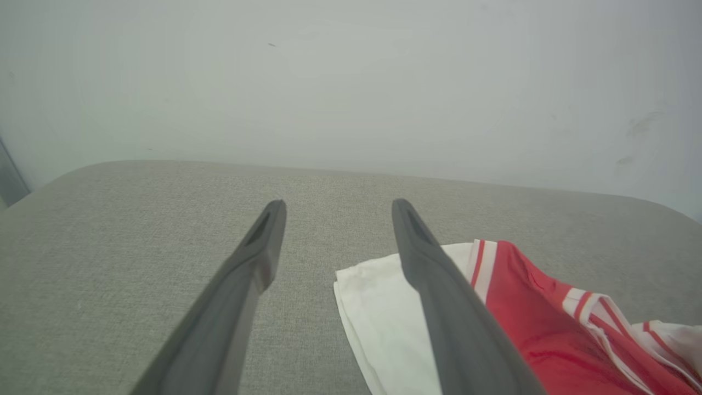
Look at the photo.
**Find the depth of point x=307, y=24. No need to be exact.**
46 cm

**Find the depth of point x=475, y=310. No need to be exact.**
6 cm

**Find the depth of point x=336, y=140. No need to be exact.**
57 cm

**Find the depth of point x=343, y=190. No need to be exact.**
38 cm

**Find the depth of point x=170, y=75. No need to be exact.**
49 cm

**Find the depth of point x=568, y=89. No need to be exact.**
54 cm

